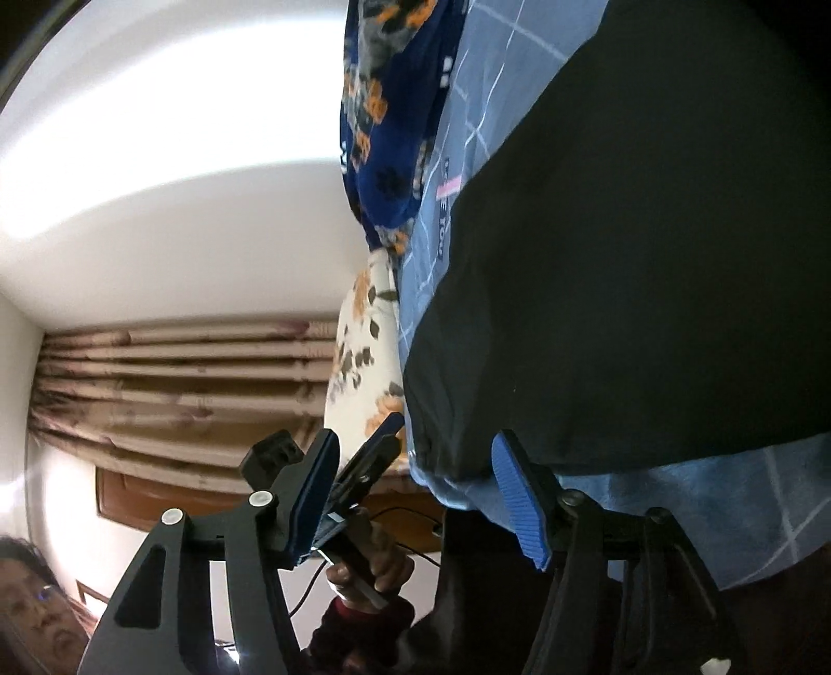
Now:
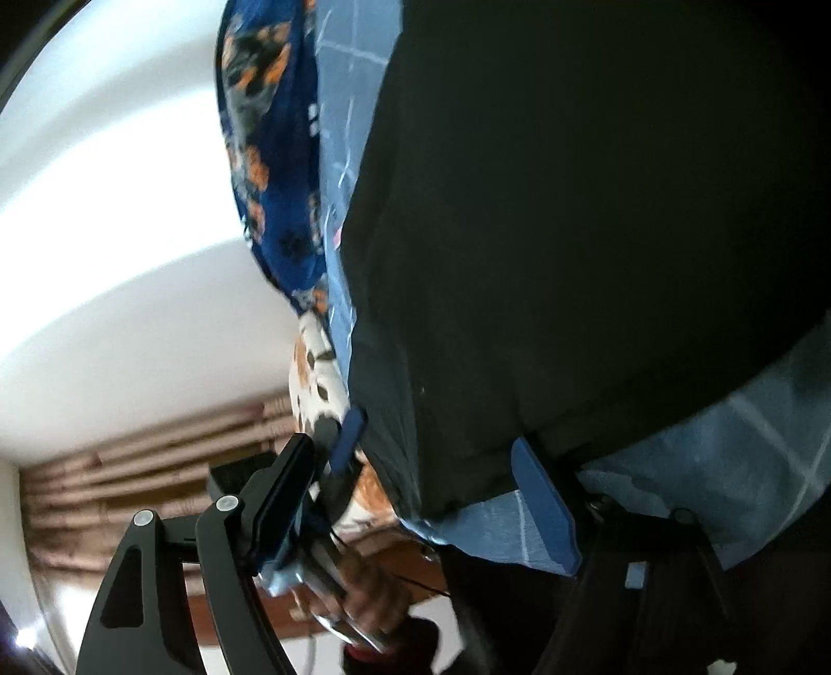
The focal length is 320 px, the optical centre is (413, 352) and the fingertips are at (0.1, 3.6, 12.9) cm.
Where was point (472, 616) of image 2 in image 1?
[456, 589]
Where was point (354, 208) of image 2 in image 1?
[486, 175]
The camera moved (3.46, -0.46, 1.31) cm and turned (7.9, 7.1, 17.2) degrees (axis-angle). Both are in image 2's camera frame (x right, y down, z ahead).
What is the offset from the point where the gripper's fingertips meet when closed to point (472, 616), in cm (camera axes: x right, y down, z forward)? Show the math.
In image 1: (456, 589)
Lens distortion: too large to triangulate
Estimated depth ≈ 23.3 cm
Right of the camera ≈ 5.9 cm
Down from the camera ≈ 26.2 cm
Offset = (right, down, depth) - fingertips = (5.9, 26.2, 23.3) - (0.1, 3.6, 12.9) = (5.8, 22.6, 10.4) cm
Between the fingers? no
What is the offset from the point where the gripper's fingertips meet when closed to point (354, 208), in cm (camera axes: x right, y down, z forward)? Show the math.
In image 1: (486, 175)
Lens distortion: too large to triangulate
Estimated depth ≈ 21.2 cm
Right of the camera ≈ -4.3 cm
Down from the camera ≈ -10.4 cm
Offset = (right, down, depth) - fingertips = (-4.3, -10.4, 21.2) - (0.1, 3.6, 12.9) = (-4.4, -14.0, 8.3) cm
Between the fingers? no
